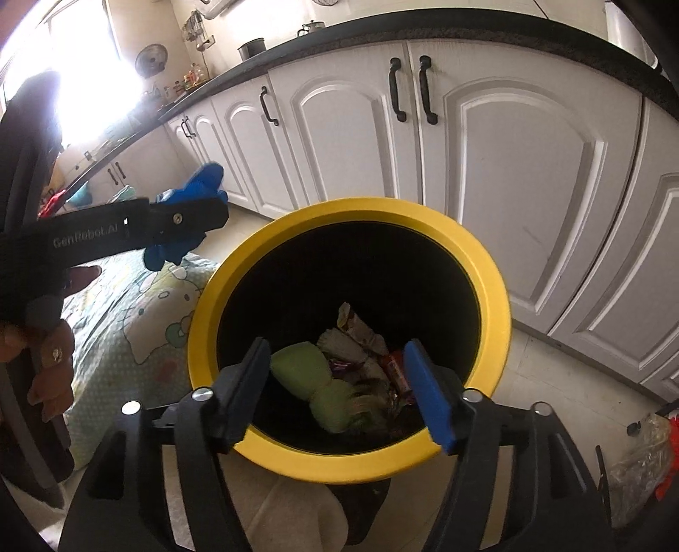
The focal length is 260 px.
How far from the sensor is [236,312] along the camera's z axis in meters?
0.26

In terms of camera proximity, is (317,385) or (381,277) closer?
(317,385)

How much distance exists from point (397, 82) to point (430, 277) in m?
0.35

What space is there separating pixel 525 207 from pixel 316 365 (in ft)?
1.41

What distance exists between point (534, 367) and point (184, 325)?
0.76 meters

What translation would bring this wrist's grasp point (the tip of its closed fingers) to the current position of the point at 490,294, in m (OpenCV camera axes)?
(0.116, -0.025, 0.045)

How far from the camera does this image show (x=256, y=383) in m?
0.10

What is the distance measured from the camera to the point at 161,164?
127.1cm

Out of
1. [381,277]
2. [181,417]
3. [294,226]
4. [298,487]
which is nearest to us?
[181,417]

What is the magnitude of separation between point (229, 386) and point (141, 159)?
177.4 centimetres

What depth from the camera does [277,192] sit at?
90.4 centimetres

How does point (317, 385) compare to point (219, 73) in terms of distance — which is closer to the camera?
point (317, 385)

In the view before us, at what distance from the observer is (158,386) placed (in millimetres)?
188

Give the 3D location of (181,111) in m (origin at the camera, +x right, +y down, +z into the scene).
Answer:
(-0.762, -0.820, 0.908)

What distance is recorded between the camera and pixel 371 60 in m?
0.34

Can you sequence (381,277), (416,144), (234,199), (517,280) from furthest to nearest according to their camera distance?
(234,199)
(517,280)
(416,144)
(381,277)

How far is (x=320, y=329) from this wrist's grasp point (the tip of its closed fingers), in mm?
249

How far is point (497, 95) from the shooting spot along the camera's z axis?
260 millimetres

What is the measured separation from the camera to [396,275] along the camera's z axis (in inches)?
12.22

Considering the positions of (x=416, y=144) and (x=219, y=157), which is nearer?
(x=416, y=144)

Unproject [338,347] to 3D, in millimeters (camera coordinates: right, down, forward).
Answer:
(3, 96, 356)

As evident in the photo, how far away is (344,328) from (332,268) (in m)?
0.10

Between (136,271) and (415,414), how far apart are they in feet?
1.23

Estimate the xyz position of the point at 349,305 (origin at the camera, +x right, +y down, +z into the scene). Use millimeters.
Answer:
(18, 38, 376)

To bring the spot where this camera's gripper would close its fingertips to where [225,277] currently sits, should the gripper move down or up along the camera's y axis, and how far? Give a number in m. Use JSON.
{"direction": "up", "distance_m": 0.038}

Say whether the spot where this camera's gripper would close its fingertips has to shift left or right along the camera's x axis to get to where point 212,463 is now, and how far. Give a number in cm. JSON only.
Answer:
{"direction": "left", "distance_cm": 3.2}

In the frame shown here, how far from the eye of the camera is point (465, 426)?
0.209ft
